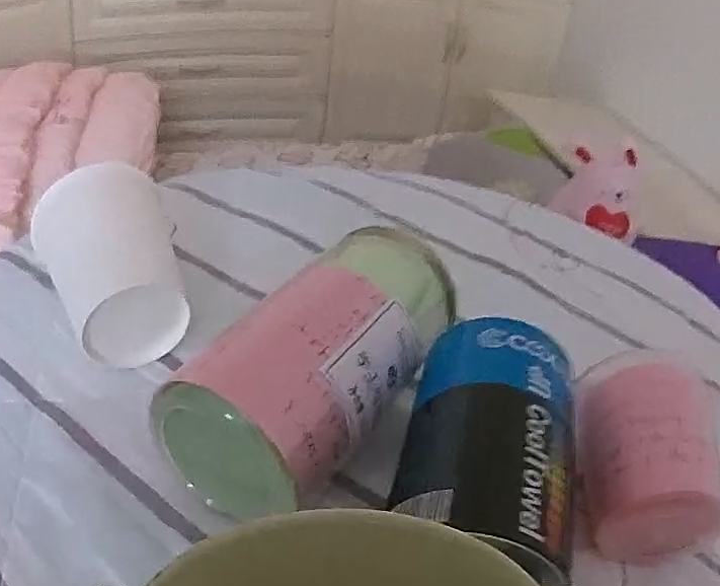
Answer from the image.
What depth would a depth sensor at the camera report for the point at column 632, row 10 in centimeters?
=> 159.3
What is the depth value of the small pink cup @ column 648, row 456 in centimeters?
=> 20.7
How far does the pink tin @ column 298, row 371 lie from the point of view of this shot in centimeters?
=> 20.2
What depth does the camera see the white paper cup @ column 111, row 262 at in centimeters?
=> 25.8
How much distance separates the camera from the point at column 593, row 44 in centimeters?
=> 180.4
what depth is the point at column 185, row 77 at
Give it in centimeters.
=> 181.2
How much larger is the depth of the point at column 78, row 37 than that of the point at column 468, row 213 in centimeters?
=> 120.3
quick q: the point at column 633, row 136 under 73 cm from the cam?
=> No.
